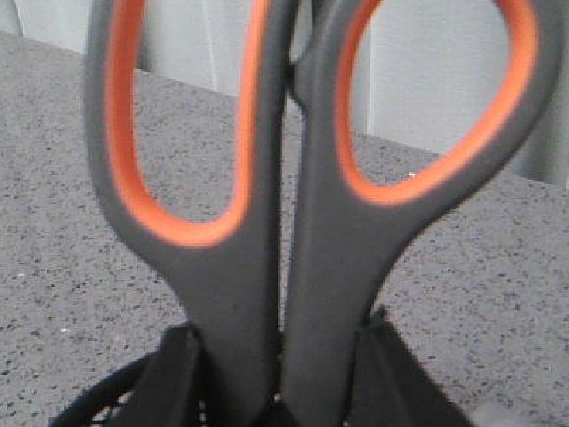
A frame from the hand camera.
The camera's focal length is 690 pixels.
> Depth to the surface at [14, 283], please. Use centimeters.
31.2
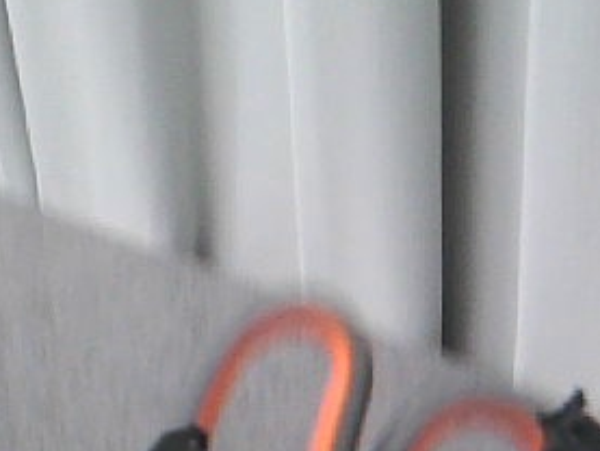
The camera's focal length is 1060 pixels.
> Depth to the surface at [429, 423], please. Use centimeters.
19.6
